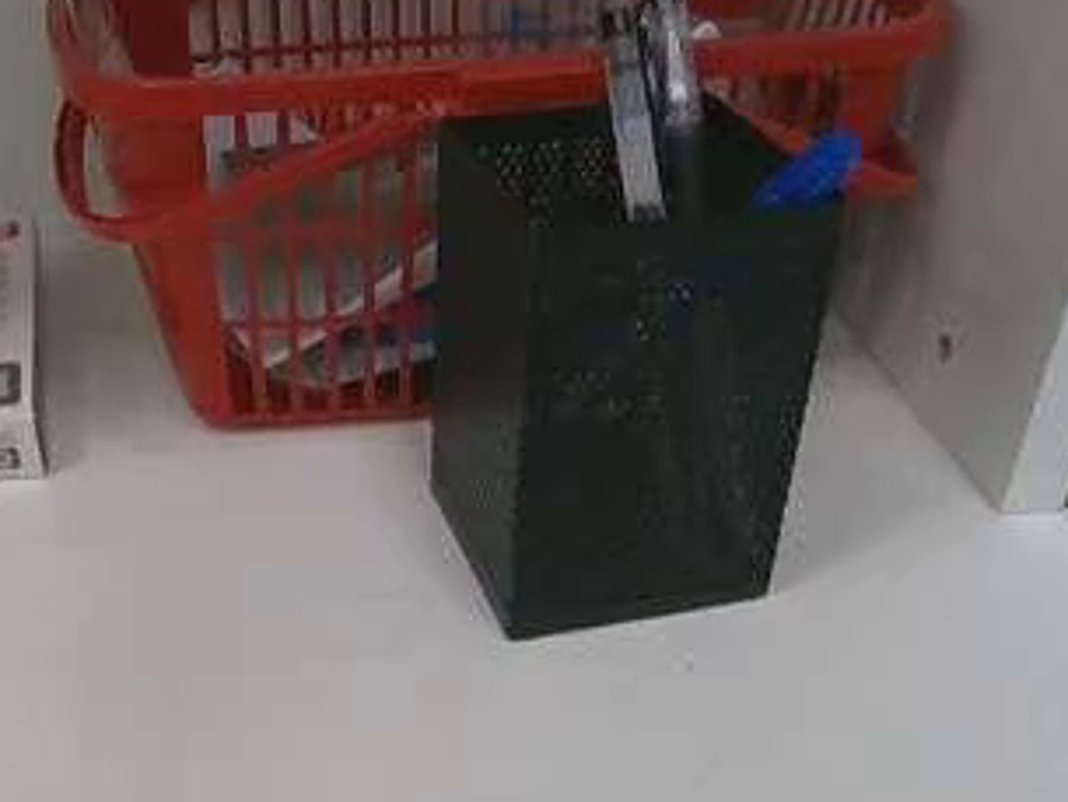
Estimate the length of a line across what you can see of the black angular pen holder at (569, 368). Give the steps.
Real span: about 9.3 cm
Edge pixels: (438, 365), (809, 374)
Span in pixels = sqrt((809 - 438)^2 + (374 - 365)^2) = 371 px
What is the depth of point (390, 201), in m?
0.365
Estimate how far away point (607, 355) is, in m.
0.301
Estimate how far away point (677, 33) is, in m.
0.331
